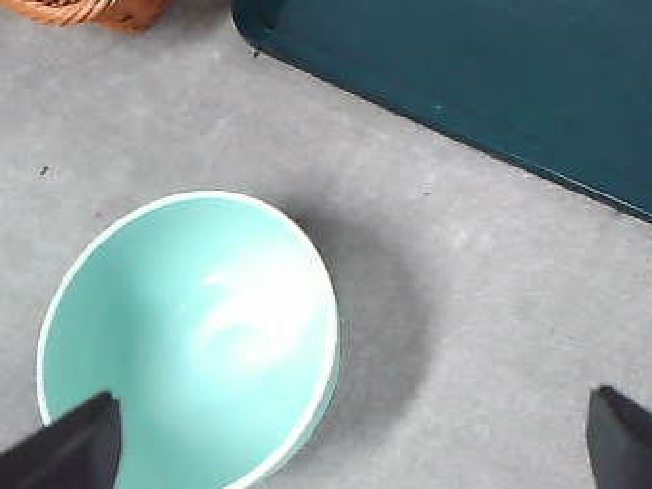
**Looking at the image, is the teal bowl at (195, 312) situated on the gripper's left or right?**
Left.

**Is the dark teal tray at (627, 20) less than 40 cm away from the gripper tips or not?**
Yep.

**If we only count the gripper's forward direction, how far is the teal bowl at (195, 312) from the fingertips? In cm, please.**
23.4 cm.

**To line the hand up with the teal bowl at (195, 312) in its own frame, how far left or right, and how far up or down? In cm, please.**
Left by 7.0 cm, then down by 10.8 cm.

